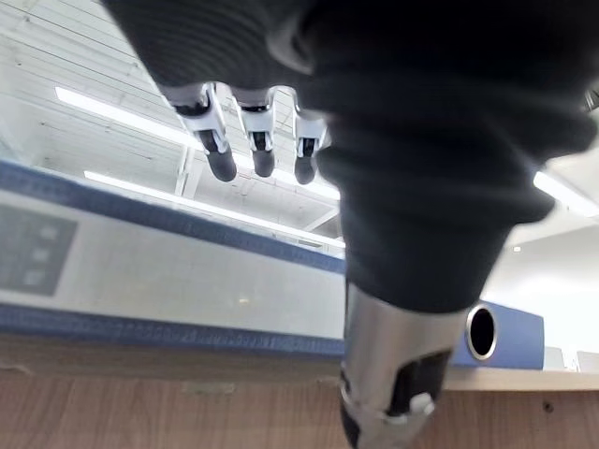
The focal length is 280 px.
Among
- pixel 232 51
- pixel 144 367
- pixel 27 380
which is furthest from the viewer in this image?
pixel 27 380

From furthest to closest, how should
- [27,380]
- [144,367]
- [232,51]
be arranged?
1. [27,380]
2. [144,367]
3. [232,51]

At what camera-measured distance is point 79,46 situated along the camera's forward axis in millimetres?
1365

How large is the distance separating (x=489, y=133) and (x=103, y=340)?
0.298 ft

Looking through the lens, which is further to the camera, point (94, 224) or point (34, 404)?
point (34, 404)

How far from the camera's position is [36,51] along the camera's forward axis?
1.381 metres

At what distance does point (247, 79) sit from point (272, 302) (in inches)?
2.84

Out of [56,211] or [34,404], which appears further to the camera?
[34,404]

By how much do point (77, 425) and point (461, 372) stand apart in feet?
0.570

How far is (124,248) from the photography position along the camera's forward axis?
81mm

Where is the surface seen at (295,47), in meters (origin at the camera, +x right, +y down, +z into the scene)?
(-0.002, -0.034, 0.052)

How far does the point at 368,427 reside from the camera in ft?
0.263

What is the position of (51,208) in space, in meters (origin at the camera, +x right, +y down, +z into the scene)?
(-0.071, -0.007, 0.079)

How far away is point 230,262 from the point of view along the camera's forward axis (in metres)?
0.099

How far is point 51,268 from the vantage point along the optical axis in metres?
0.065

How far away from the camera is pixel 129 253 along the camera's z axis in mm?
83

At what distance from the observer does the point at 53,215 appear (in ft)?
0.239

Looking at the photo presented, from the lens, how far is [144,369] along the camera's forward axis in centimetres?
8.3

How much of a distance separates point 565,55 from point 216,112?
126 mm

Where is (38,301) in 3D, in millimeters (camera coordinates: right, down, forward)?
(-59, 15, 62)

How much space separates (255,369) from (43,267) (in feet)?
0.230

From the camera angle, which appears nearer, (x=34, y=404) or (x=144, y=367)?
(x=144, y=367)

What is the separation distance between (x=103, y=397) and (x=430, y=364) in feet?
0.400
